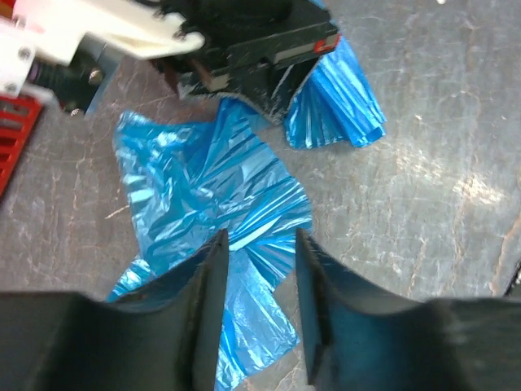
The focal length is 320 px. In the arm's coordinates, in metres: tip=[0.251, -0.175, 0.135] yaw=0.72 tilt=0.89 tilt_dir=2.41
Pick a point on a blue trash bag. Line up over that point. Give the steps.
Blue trash bag: at (199, 178)
Going straight down, the gripper lands at: (283, 222)
Offset right in the picture: about -0.070 m
Offset up in the picture: about 0.037 m
Picture right, in the arm's axes = (cos(yaw), sin(yaw)) = (cos(0.72), sin(0.72)) = (0.752, 0.659)
Picture up, in the arm's axes = (-sin(yaw), cos(yaw)) = (-0.659, 0.752)
Move = offset right * picture right + offset up * picture up = -0.070 * (0.752, 0.659) + 0.037 * (-0.659, 0.752) = (-0.077, -0.018) m
New position = tip + move = (0.251, -0.175) + (-0.077, -0.018) = (0.174, -0.193) m
Length of the move = sqrt((-0.077)^2 + (-0.018)^2) = 0.079 m
Lined up before the move (within 0.02 m)? 0.079 >= 0.02, so no
